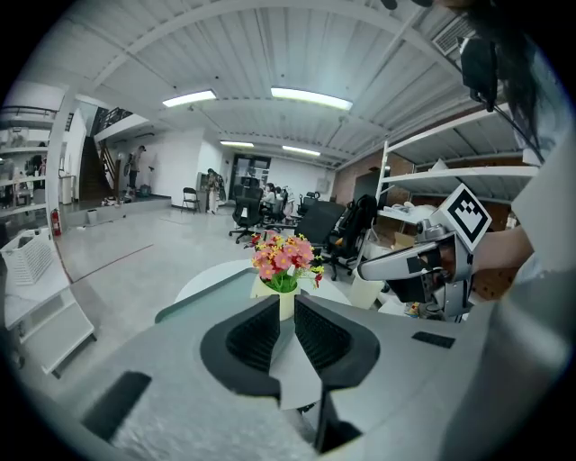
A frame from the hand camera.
[request] How far does the camera sit from the spot at (256, 335)? Measure in cm. Just the number.
[reply] 7.2
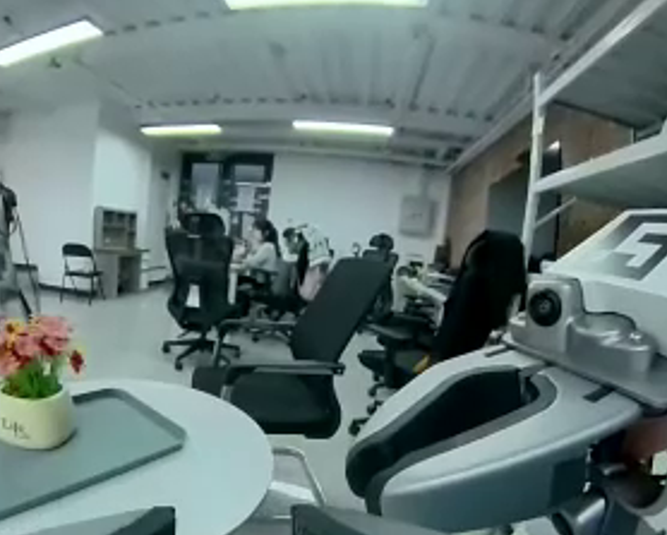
[request] How far does the camera sit from the spot at (327, 34)? Measure in cm. Just the number.
[reply] 310.4
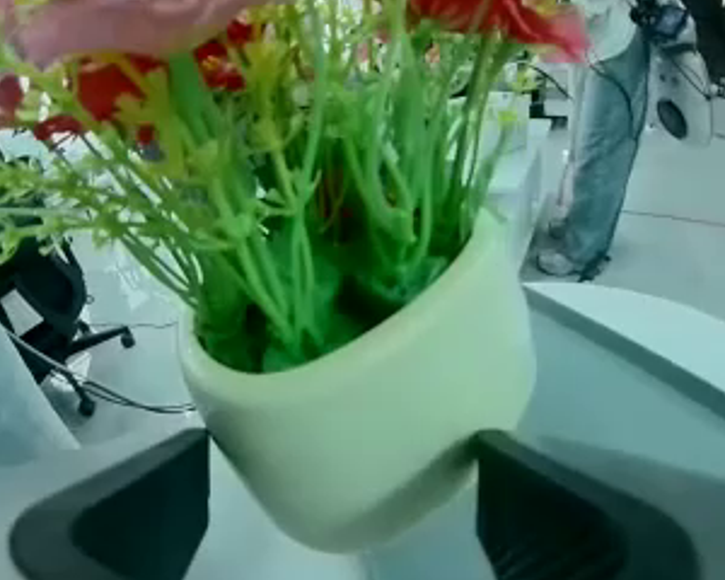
[request] How far does the camera sit from the spot at (412, 223)? Measure in cm. Just the number.
[reply] 8.2
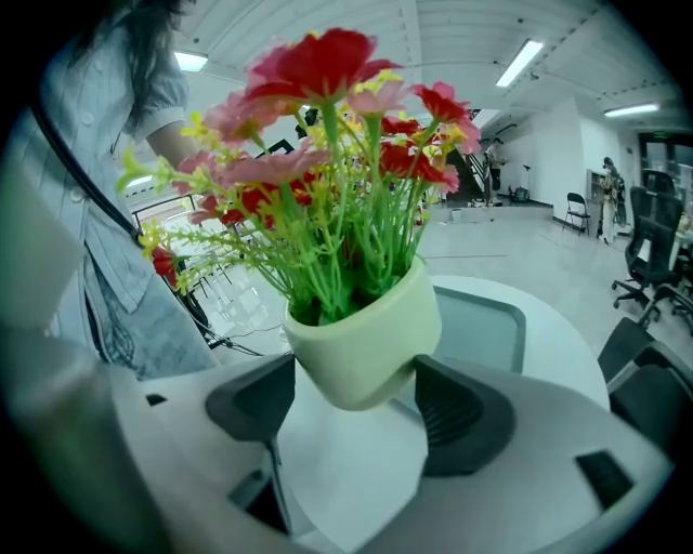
[request] How far does the camera sit from the spot at (331, 353)? Measure in cm. Just the number.
[reply] 7.0
